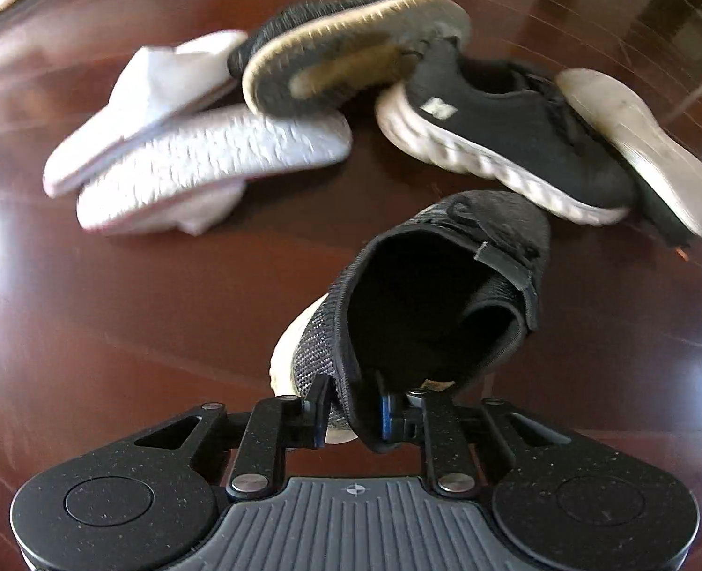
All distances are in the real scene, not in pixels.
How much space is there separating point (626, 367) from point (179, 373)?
383 mm

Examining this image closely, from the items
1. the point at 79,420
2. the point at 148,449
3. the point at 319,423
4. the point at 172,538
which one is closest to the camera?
the point at 172,538

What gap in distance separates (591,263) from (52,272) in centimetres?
50.3

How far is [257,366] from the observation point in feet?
0.791

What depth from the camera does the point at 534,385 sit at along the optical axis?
0.796 feet

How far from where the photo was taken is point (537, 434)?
0.249 feet

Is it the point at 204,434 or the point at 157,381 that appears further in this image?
the point at 157,381

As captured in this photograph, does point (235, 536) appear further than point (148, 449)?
No

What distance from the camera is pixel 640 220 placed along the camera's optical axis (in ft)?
0.880

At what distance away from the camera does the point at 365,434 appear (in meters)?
0.121

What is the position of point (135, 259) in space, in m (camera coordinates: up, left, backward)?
(0.023, 0.180, -0.256)

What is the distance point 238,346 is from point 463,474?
0.211m

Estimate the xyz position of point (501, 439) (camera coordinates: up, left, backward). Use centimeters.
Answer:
(-3.6, -3.5, -7.1)

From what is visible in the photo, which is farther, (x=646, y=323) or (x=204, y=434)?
(x=646, y=323)

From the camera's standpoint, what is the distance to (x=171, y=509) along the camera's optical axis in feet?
0.152

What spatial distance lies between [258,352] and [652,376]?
0.363 meters

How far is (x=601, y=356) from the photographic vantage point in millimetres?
248

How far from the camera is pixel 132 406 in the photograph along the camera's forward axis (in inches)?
9.17

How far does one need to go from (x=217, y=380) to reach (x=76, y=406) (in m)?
0.152

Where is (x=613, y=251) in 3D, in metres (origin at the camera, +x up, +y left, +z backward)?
(0.034, -0.248, -0.266)

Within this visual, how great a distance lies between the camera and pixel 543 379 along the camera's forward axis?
24.4 cm

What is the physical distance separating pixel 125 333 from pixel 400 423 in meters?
0.246

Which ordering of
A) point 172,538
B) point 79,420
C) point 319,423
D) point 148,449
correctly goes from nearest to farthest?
point 172,538
point 148,449
point 319,423
point 79,420
